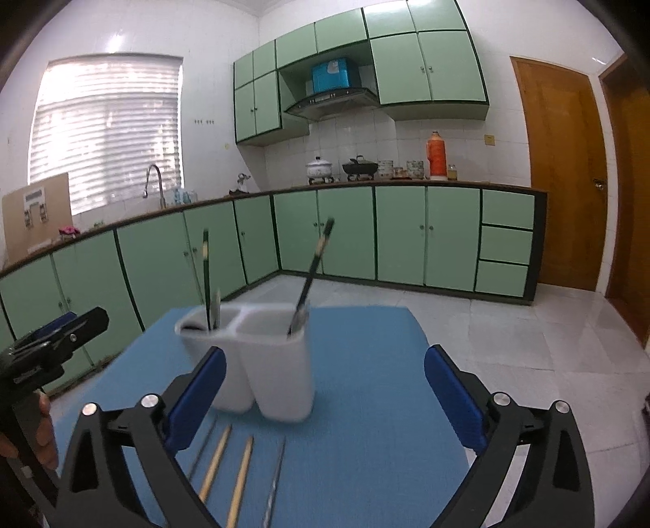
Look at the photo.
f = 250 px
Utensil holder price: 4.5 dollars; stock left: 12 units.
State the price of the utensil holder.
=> 4.5 dollars
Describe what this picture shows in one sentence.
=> A wide-angle view from between black gripper jaws shows a white holder and several slender sticks or utensils on a blue surface, in a tiled kitchen with green cabinets.
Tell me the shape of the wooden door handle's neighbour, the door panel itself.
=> The door panel is a tall rectangle.
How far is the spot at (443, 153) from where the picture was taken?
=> roughly 1.38 meters
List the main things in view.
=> Gripper jaws, white holder, slender utensils, blue table, green cabinets, window, faucet, pots, wooden doors
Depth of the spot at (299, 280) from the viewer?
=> roughly 2.20 meters
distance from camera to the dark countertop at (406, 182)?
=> roughly 1.51 meters
